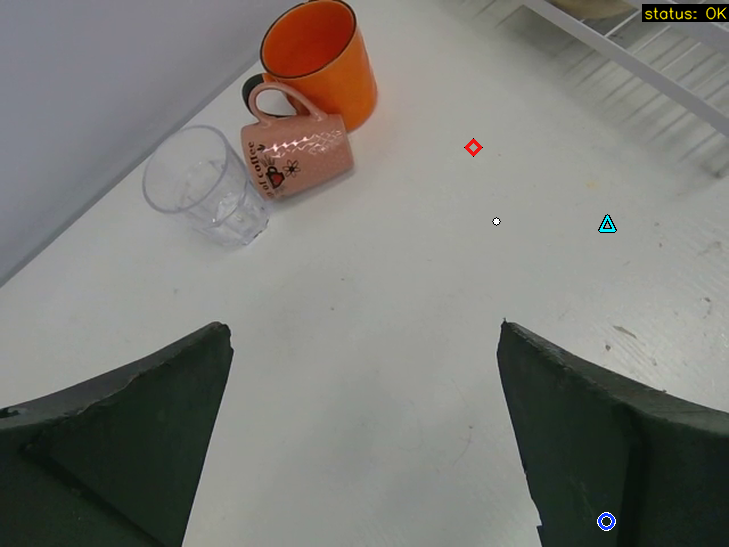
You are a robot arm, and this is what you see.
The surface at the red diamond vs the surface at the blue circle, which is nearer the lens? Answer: surface at the blue circle
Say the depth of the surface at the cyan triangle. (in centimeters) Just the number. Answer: 33.7
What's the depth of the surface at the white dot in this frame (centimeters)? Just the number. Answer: 36.4
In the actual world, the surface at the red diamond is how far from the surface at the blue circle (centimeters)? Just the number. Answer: 35.4
